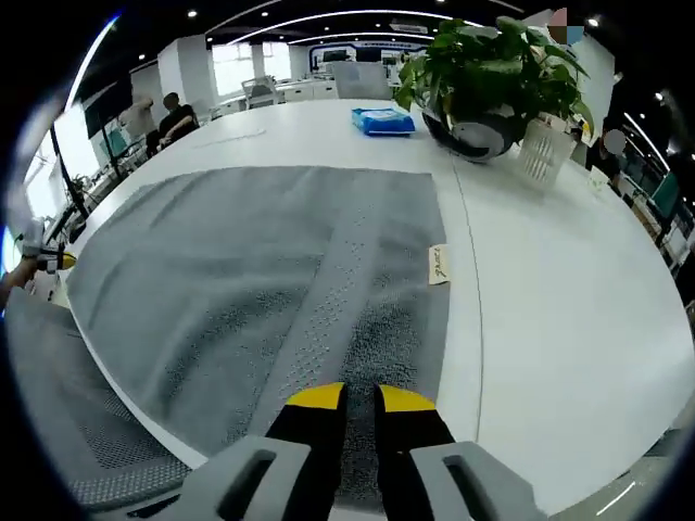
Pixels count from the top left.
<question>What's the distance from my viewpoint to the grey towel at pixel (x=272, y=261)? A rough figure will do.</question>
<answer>From where the picture was taken, the grey towel at pixel (x=272, y=261) is about 18 centimeters away.</answer>
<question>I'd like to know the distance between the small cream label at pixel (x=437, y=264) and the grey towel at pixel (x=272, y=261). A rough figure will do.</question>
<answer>As the crow flies, the small cream label at pixel (x=437, y=264) to the grey towel at pixel (x=272, y=261) is 14 centimeters.</answer>
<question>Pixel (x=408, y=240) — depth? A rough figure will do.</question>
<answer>The camera is separated from pixel (x=408, y=240) by 20 centimeters.</answer>
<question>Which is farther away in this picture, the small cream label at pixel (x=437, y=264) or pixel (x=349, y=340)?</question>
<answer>Of the small cream label at pixel (x=437, y=264) and pixel (x=349, y=340), the camera is farther from the small cream label at pixel (x=437, y=264).</answer>
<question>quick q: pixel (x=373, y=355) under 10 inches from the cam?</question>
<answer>Yes</answer>
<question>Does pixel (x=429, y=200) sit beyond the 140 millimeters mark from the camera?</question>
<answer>Yes</answer>
